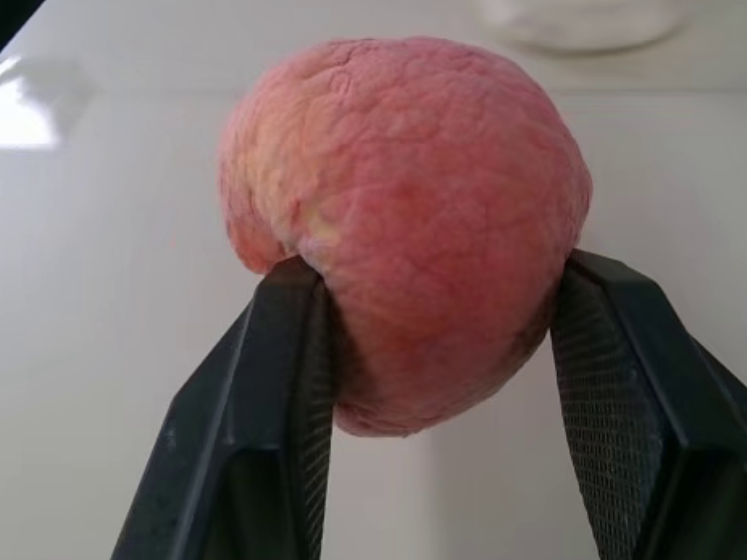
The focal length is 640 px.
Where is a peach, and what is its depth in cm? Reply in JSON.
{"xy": [407, 223], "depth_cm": 7.8}
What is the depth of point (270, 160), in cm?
8.7
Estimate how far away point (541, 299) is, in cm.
8.4
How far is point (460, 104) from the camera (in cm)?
8.4
